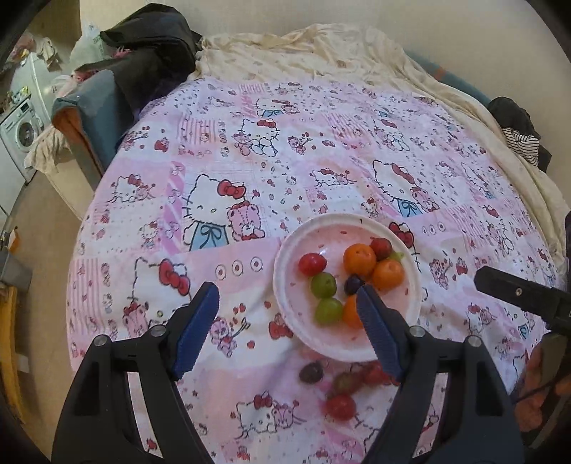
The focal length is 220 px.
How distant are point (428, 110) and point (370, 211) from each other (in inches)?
27.27

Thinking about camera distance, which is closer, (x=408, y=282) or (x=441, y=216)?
(x=408, y=282)

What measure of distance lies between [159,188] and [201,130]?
16.8 centimetres

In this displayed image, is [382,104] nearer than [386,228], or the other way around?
[386,228]

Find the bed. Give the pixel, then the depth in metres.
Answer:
(321, 118), 0.470 metres

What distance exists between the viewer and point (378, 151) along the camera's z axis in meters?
0.416

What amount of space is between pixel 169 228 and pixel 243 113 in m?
0.342

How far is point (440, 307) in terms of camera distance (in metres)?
0.237

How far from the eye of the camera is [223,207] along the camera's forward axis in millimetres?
296

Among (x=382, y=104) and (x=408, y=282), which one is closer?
(x=408, y=282)

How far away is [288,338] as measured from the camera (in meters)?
0.214

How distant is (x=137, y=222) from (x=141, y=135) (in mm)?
176

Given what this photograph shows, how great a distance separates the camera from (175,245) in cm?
25.0

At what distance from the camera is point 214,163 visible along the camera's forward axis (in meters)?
0.345

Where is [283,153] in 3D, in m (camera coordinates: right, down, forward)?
(-0.006, -0.139, 0.389)

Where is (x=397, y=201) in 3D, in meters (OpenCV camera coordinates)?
(0.191, -0.047, 0.345)

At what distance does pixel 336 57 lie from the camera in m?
0.897

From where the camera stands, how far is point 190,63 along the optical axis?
698 mm
